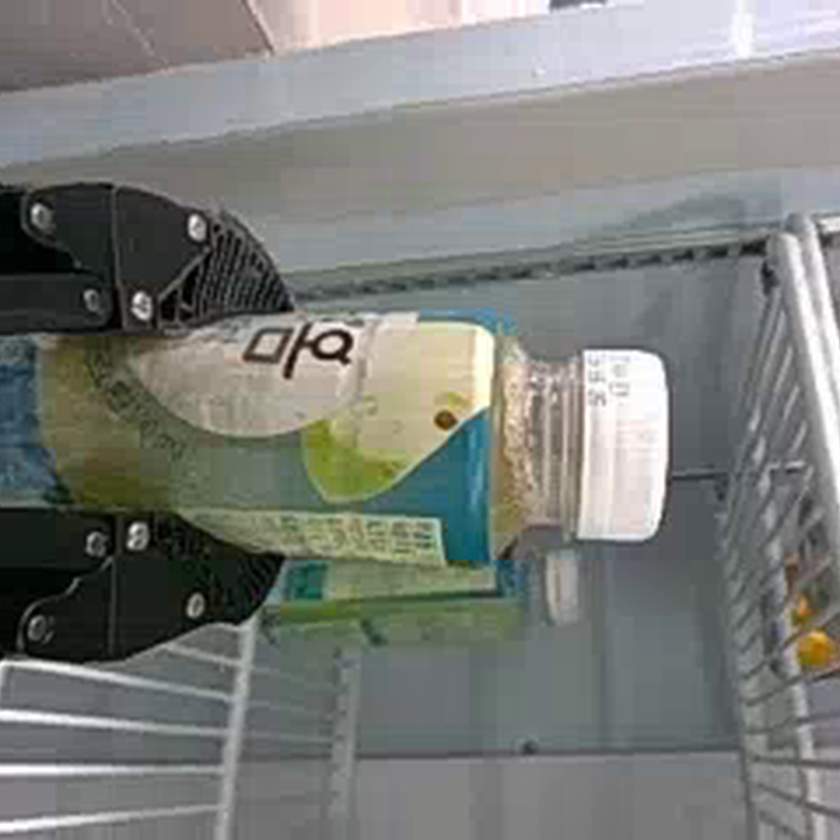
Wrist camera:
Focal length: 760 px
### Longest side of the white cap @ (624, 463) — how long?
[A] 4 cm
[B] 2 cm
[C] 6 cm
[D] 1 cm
[A] 4 cm

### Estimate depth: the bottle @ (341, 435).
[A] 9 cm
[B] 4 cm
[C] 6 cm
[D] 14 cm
[D] 14 cm

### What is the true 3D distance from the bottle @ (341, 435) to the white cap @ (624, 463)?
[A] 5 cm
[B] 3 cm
[A] 5 cm

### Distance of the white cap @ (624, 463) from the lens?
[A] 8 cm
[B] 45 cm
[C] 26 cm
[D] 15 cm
[D] 15 cm

